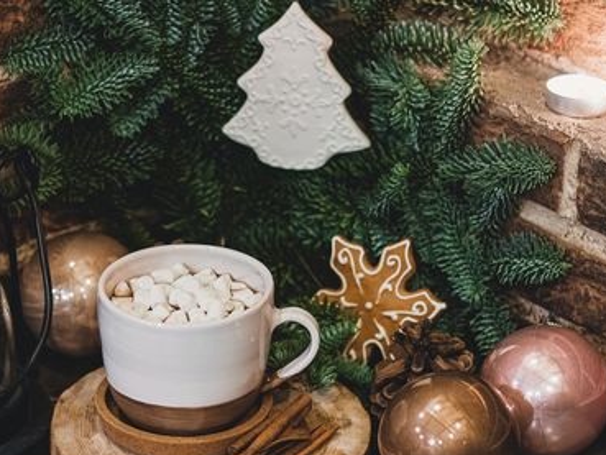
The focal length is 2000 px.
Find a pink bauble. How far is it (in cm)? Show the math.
Pixel: (552, 390)
Opposite edges: (519, 330), (582, 449)
Span in pixels = √((582 − 519)² + (449 − 330)²) = 135 px
True span ≈ 7.8 cm
Depth = focal length × true span ÷ span in pixels = 2000 × 7.8 ÷ 135 = 115.6 cm
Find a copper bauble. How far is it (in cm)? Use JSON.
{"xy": [447, 441], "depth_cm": 111.2}
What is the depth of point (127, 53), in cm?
123.4
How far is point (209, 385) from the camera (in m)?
1.143
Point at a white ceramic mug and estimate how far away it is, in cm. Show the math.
Pixel: (194, 345)
Opposite edges: (102, 347), (319, 332)
Span in pixels = √((319 − 102)² + (347 − 332)²) = 218 px
True span ≈ 12.4 cm
Depth = focal length × true span ÷ span in pixels = 2000 × 12.4 ÷ 218 = 113.8 cm
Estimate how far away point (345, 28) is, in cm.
129.3
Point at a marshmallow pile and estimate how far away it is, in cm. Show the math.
Pixel: (183, 296)
Opposite edges: (112, 296), (258, 296)
Span in pixels = 258 − 112 = 146 px
True span ≈ 8.6 cm
Depth = focal length × true span ÷ span in pixels = 2000 × 8.6 ÷ 146 = 117.8 cm
